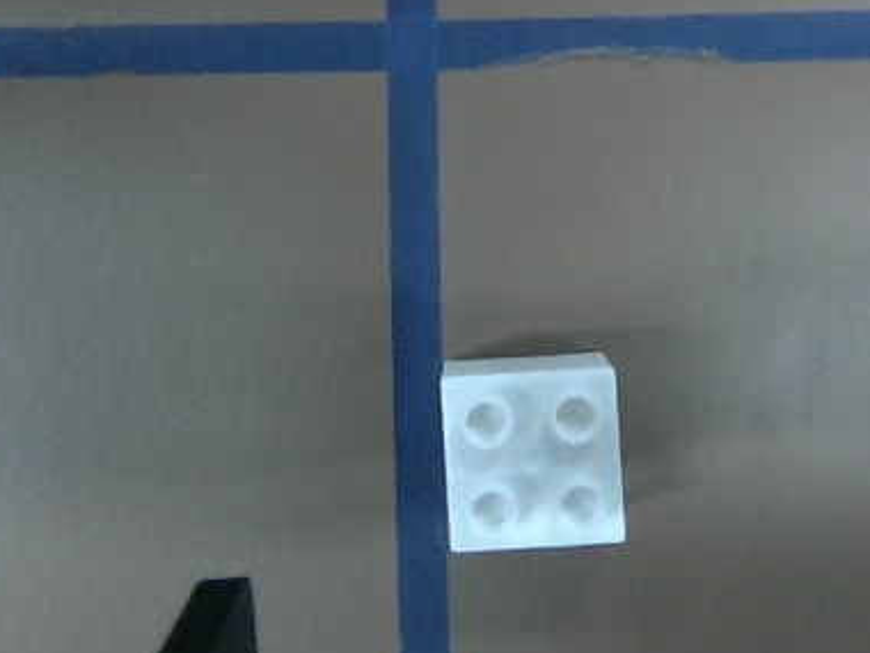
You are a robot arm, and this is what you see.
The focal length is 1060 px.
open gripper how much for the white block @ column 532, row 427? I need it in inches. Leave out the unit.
1.3

